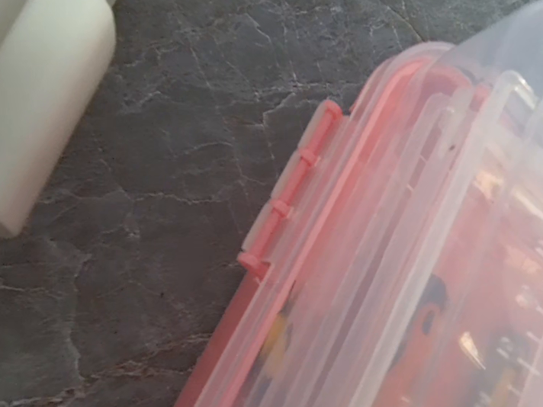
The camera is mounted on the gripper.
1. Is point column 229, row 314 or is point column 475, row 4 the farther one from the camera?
Point column 475, row 4
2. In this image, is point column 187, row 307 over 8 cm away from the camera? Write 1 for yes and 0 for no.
1
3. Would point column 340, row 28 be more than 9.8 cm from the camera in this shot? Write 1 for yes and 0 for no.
1
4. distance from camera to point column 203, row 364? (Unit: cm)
Approximately 18.8 cm
